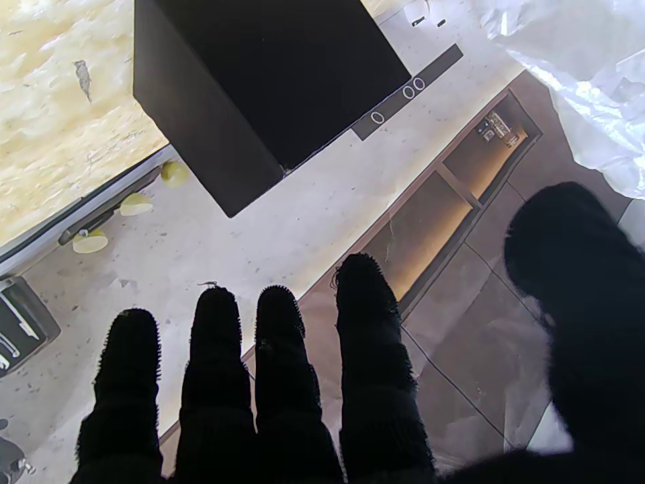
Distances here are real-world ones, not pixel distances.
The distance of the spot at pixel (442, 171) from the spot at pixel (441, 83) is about 22.1 centimeters.
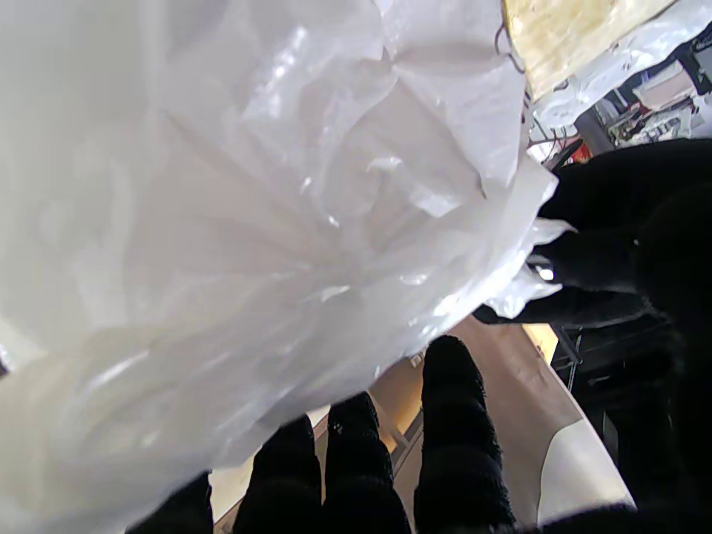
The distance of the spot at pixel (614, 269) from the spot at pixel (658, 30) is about 75.1 centimeters.
